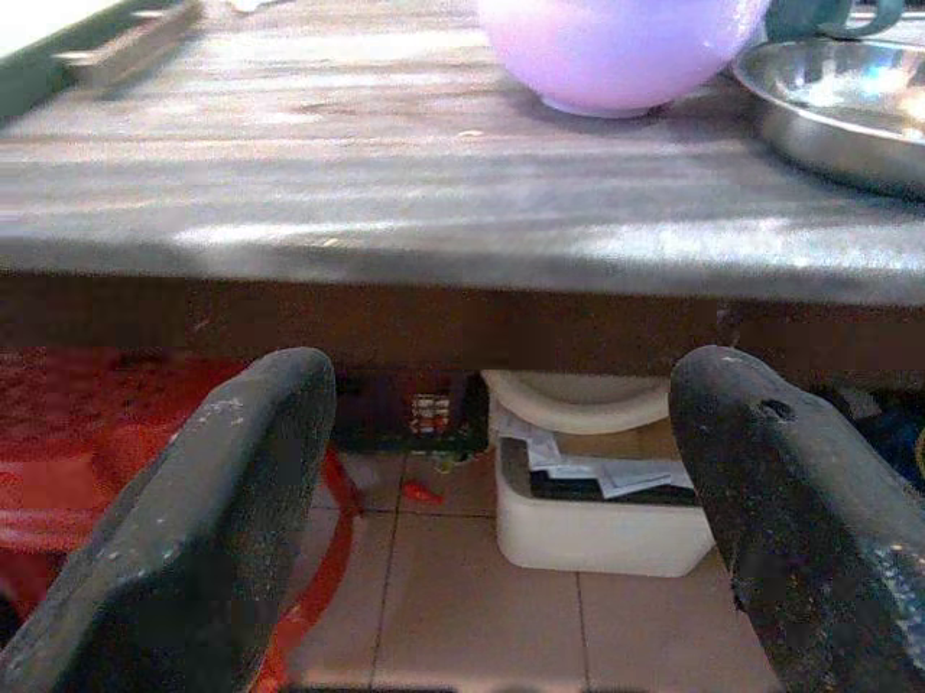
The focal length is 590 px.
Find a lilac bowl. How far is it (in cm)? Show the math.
Pixel: (622, 51)
Edge pixels: (497, 59), (733, 59)
Span in the image = 733 - 497 = 236 px
Physical span ≈ 10.5 cm
Depth = focal length · physical span / span in the image = 590 · 10.5 / 236 = 26.2 cm
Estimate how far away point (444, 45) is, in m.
0.37
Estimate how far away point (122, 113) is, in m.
0.28
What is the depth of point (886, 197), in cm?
23.4
